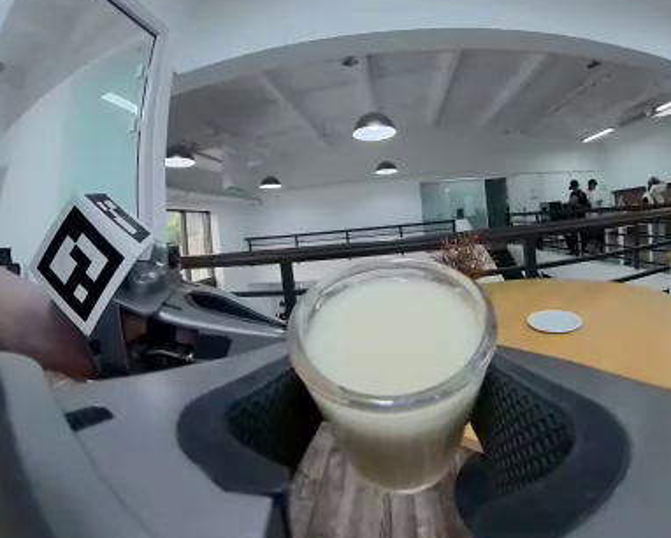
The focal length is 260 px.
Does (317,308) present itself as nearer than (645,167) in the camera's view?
Yes

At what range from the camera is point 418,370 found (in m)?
0.064

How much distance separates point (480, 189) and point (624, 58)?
4.780m

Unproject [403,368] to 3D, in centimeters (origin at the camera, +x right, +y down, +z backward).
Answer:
(1.6, 2.6, -6.6)

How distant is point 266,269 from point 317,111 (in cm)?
384.9

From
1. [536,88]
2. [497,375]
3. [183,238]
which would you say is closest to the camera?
[497,375]

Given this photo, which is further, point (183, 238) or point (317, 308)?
point (183, 238)

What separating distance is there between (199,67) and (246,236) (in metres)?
5.764

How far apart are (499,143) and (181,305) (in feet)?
22.441

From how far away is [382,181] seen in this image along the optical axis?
5859 millimetres

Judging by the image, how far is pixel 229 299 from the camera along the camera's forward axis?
24.2 cm

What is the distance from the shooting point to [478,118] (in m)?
4.747

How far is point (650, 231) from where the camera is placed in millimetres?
2280

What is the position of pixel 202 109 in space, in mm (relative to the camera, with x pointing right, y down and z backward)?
(-2466, -2631, -4098)

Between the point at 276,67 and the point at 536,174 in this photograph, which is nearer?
the point at 276,67

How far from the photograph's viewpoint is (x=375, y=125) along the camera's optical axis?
2640mm

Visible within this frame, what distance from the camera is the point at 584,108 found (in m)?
3.462

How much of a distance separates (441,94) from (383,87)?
110.2 cm

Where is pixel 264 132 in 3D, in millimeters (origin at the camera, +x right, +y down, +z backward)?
(-1655, -2863, -5367)

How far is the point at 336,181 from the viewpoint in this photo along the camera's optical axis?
6.076m

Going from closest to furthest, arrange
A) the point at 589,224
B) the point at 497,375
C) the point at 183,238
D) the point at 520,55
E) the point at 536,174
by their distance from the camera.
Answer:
1. the point at 497,375
2. the point at 589,224
3. the point at 520,55
4. the point at 536,174
5. the point at 183,238

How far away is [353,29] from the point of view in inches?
43.16

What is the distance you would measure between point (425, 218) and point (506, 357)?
6.073m
